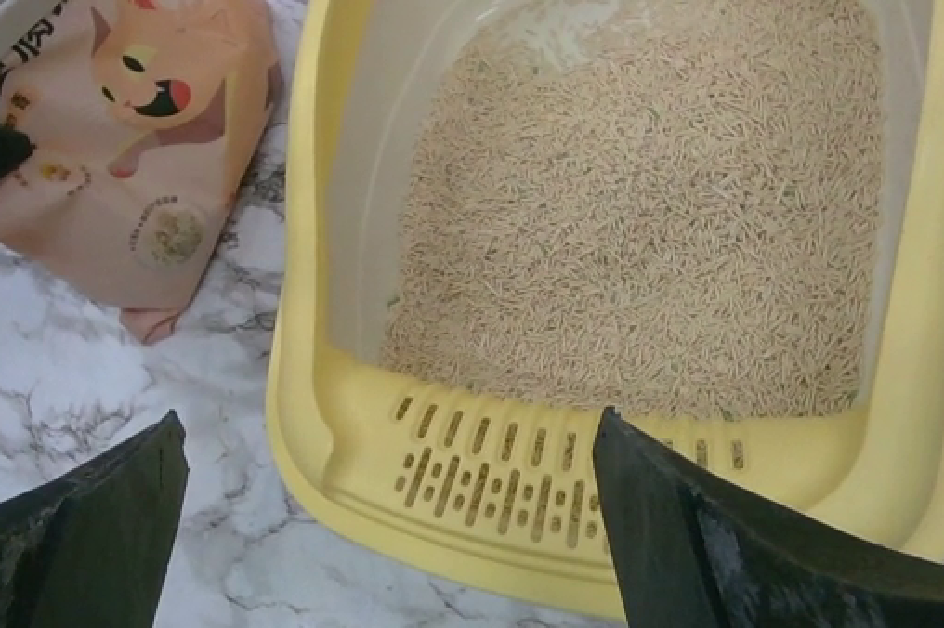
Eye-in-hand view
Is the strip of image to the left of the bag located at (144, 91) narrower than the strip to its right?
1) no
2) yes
2
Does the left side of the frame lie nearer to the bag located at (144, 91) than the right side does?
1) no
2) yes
2
